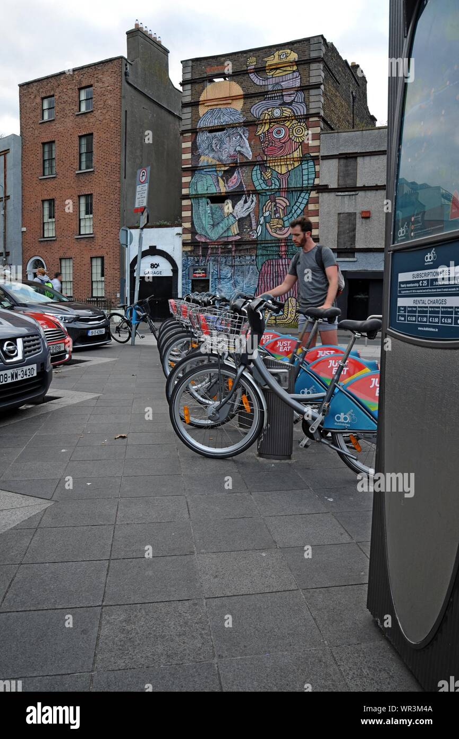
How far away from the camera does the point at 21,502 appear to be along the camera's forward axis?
390 centimetres

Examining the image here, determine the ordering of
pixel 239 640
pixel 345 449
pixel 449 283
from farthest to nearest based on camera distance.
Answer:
pixel 345 449
pixel 239 640
pixel 449 283

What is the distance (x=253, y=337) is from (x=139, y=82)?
27790mm

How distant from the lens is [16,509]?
3.76 metres

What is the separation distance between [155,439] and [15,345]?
1.86 metres

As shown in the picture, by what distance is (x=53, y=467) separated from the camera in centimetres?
469

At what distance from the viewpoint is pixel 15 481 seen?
4323mm

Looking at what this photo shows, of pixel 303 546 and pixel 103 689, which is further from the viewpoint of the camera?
pixel 303 546

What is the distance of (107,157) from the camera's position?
91.5 feet

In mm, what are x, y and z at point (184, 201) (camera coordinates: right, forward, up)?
(-2094, 26597, 7740)

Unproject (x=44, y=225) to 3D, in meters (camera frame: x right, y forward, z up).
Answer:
(-9.79, 30.50, 7.58)

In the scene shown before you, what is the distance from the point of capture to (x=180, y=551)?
3.16m

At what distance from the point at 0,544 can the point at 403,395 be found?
2402mm

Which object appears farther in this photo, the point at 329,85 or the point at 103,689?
the point at 329,85

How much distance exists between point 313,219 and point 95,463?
21.1 m

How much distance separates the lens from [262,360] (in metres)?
4.82

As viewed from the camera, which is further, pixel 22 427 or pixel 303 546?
pixel 22 427

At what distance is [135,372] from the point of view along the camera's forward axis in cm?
982

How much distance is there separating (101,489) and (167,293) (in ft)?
76.2

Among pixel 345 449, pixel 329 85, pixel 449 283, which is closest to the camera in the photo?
pixel 449 283

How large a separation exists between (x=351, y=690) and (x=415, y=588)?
0.43 m

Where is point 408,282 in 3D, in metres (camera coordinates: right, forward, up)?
(0.65, 2.11, 0.32)

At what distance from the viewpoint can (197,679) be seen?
6.89 ft
